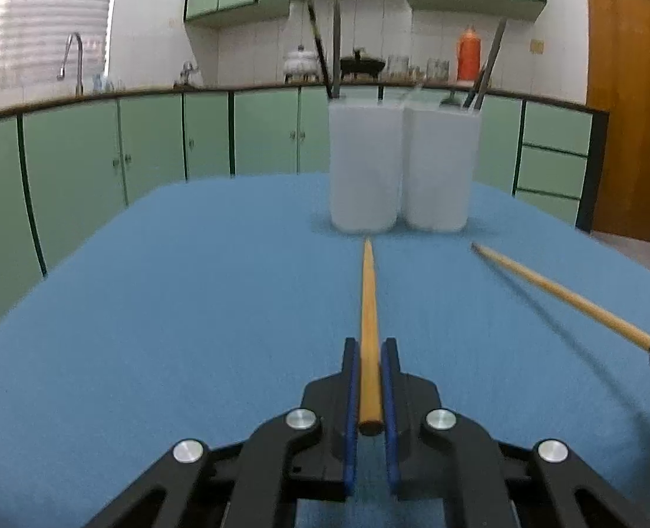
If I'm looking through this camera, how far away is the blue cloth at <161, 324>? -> 19.8 cm.
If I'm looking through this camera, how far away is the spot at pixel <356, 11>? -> 205.6 cm.
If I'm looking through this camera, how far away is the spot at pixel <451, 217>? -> 34.9 cm.
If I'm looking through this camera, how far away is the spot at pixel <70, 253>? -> 122.7 cm.
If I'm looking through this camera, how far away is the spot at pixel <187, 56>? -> 223.4 cm.
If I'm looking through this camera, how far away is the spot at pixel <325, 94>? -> 184.1 cm.
